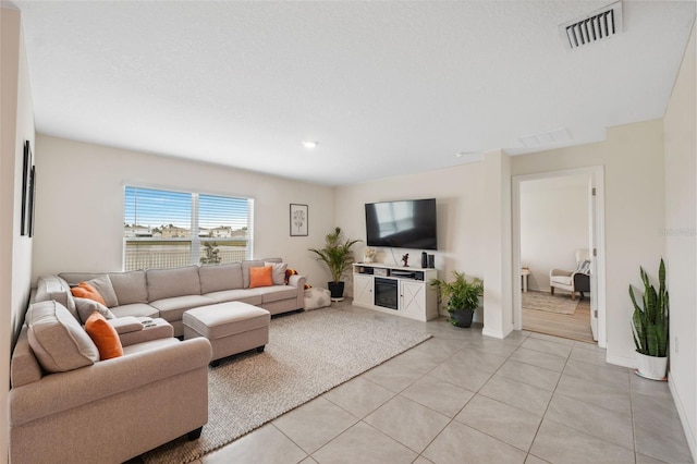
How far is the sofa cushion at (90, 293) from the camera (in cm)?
296.5
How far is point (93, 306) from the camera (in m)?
2.414
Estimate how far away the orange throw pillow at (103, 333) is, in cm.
184.6
